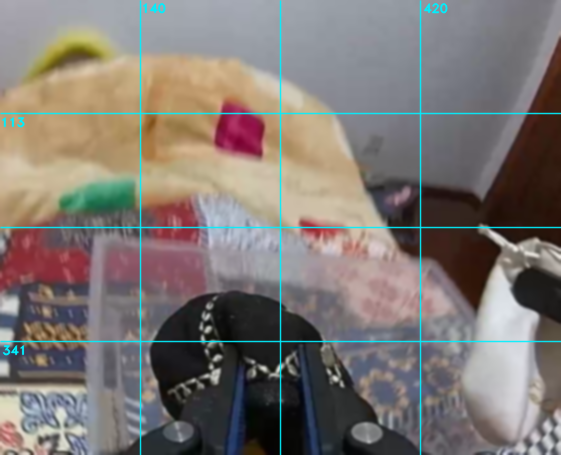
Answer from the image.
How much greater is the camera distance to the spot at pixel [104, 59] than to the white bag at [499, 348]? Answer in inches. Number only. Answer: 41
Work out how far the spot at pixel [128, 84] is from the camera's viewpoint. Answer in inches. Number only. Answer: 22
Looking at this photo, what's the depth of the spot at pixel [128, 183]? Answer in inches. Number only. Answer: 18
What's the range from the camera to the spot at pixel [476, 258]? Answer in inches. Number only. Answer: 70
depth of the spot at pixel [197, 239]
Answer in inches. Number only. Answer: 15
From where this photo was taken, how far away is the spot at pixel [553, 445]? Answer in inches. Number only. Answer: 11
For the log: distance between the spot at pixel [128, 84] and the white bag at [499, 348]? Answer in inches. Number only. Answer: 24
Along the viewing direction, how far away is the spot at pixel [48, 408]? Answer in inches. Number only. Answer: 7
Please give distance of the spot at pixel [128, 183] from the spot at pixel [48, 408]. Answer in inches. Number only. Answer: 12
